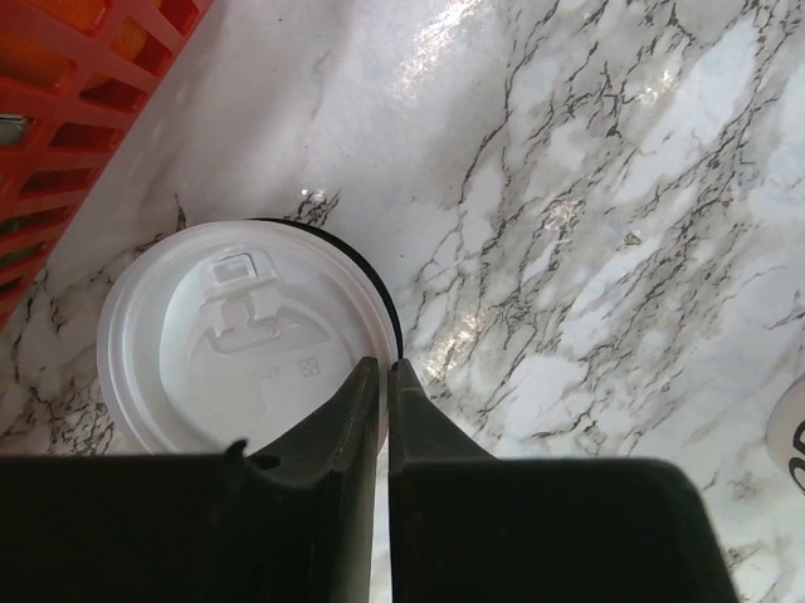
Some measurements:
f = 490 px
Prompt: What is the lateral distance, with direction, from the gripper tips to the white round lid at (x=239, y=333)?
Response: Approximately 5.2 centimetres left.

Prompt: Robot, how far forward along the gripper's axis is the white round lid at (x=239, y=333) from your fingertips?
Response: 2.2 centimetres forward.

